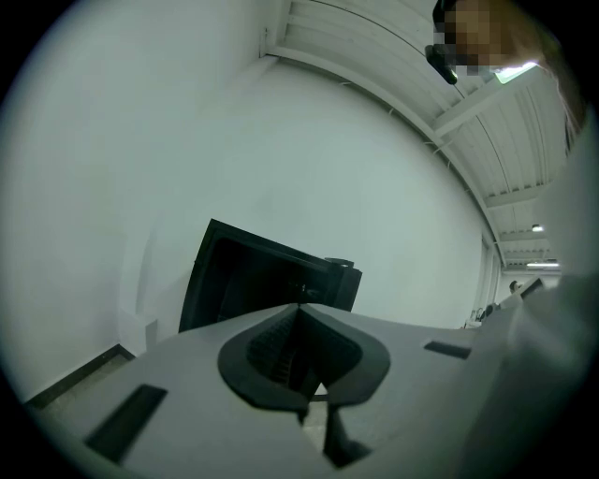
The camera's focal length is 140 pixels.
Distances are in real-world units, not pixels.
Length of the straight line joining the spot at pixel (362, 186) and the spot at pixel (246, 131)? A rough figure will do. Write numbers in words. Eighty-four centimetres
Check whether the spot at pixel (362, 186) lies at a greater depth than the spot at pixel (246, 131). Yes
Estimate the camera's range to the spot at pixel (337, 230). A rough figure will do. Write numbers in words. Eighty-one centimetres
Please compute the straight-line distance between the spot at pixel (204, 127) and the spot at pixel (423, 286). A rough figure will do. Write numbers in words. Two hundred two centimetres
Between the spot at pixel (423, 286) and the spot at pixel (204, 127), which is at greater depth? The spot at pixel (423, 286)
